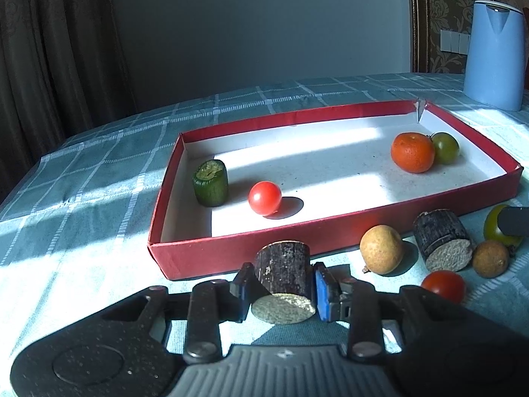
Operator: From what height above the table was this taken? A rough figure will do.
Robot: 14 centimetres
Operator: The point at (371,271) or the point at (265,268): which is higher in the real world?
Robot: The point at (265,268)
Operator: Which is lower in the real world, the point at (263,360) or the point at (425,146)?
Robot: The point at (425,146)
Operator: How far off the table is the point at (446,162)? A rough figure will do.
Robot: 0 centimetres
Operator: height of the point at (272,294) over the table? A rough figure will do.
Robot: 3 centimetres
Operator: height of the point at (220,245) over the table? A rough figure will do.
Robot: 3 centimetres
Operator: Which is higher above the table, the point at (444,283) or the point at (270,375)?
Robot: The point at (270,375)
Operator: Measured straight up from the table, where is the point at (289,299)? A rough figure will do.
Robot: 3 centimetres
